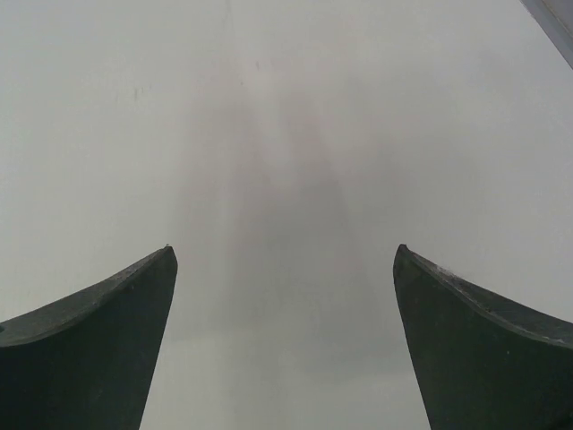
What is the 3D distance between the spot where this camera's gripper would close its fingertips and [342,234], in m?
0.08

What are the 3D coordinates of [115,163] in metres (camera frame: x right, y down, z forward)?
(-0.115, -0.035, 0.259)

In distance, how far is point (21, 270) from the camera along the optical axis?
22.9cm

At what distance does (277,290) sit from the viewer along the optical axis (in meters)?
0.21

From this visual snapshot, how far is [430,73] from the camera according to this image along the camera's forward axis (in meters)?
0.27

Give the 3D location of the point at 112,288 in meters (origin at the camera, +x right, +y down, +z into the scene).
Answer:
(-0.046, 0.019, 0.102)

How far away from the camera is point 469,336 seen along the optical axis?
89mm

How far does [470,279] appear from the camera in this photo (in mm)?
206

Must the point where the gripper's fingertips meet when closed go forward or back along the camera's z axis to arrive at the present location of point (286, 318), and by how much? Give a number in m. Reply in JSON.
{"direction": "forward", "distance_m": 0.055}

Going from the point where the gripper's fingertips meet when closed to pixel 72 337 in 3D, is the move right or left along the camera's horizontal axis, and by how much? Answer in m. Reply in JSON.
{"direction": "left", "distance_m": 0.042}

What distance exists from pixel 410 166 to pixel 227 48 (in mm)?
169

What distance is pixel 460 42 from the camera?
0.29 m

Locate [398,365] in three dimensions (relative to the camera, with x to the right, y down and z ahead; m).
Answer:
(0.056, 0.075, 0.190)

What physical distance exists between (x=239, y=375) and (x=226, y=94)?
190 mm

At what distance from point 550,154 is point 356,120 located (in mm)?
121

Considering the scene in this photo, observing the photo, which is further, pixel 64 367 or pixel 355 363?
pixel 355 363

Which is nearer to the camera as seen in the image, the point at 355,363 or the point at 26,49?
the point at 355,363

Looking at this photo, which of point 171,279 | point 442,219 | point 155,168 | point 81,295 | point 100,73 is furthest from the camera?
point 100,73

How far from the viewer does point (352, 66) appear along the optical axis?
0.927ft

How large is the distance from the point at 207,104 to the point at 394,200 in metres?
0.15

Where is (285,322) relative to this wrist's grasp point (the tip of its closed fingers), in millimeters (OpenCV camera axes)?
(1, 40, 54)

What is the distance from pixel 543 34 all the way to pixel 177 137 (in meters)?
0.28

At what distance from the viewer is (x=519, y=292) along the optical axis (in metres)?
0.20

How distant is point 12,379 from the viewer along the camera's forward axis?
6.1 cm

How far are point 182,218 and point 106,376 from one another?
0.490ft

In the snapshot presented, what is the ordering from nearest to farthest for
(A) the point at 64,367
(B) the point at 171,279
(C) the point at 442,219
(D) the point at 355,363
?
(A) the point at 64,367
(B) the point at 171,279
(D) the point at 355,363
(C) the point at 442,219

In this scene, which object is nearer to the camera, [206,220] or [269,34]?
[206,220]
